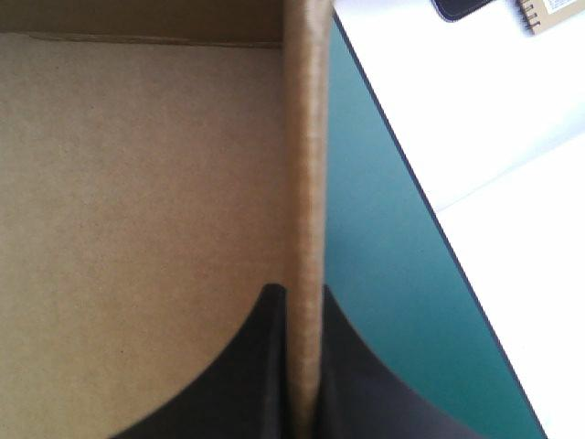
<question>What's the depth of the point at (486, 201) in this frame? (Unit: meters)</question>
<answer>The camera is 0.335 meters from the point at (486, 201).</answer>
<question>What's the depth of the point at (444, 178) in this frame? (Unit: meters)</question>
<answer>The camera is 0.363 meters from the point at (444, 178).</answer>
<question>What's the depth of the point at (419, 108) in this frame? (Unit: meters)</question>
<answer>The camera is 0.361 meters from the point at (419, 108).</answer>
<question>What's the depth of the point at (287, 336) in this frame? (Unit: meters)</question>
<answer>The camera is 0.089 meters from the point at (287, 336).</answer>
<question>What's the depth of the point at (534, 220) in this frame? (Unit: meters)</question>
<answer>The camera is 0.337 meters from the point at (534, 220).</answer>
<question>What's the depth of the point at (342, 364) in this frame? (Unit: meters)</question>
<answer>The camera is 0.081 meters from the point at (342, 364).</answer>
